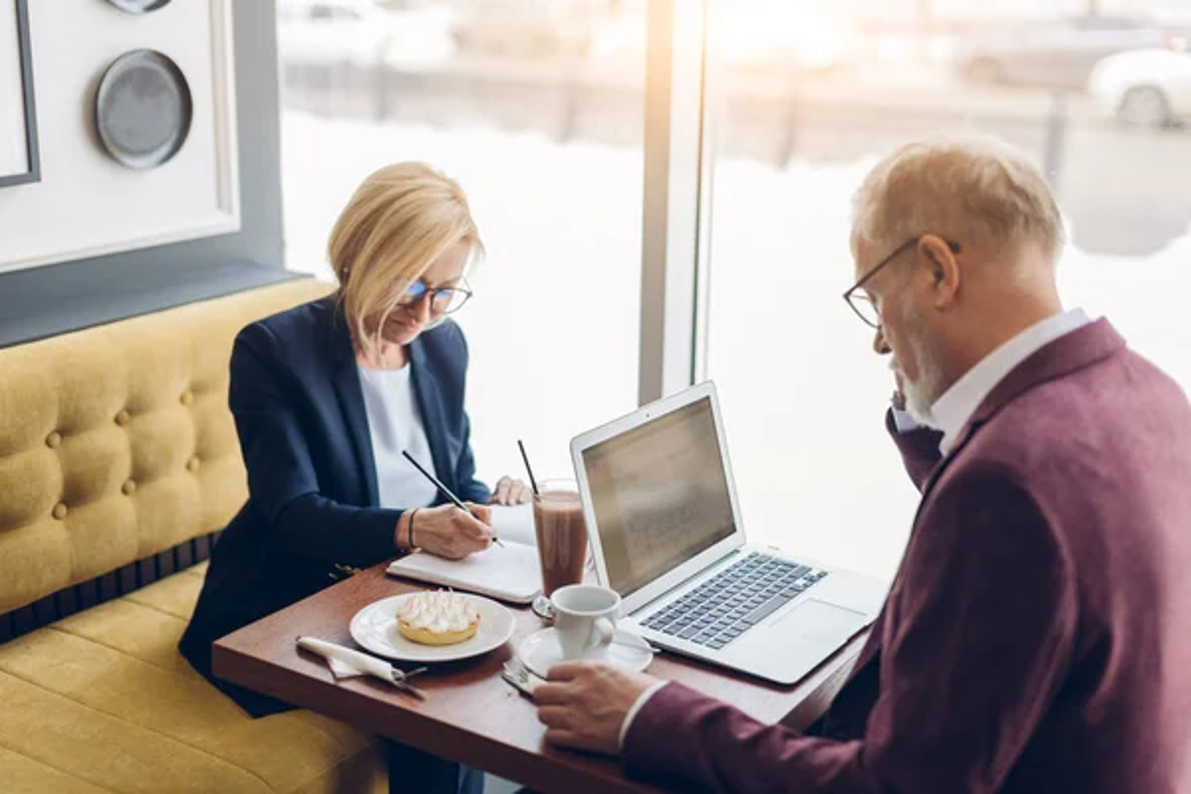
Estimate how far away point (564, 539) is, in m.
1.981
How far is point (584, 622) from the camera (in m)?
1.773
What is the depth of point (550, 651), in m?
1.819
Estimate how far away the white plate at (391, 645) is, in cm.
187.0
